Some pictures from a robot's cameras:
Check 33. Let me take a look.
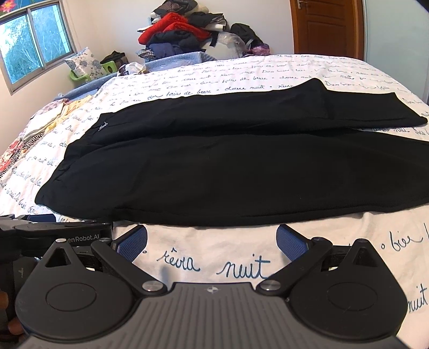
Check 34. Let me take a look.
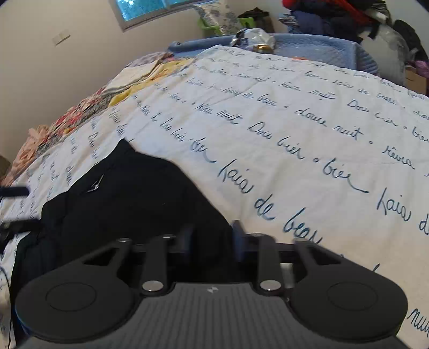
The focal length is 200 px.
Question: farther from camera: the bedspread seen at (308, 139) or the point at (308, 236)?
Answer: The bedspread seen at (308, 139).

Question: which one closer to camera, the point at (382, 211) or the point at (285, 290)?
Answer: The point at (285, 290).

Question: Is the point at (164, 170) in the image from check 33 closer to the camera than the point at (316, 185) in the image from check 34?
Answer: No.

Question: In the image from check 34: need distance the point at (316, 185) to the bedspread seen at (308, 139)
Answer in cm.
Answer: 4.7 centimeters.

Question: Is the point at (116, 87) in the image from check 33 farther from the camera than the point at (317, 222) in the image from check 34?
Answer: Yes.

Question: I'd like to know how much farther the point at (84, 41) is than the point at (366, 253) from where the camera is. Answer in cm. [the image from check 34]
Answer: 117.8 centimeters.

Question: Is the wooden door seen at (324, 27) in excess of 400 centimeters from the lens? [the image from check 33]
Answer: No.

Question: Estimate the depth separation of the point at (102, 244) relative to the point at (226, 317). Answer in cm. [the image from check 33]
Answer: 3.5 centimeters.

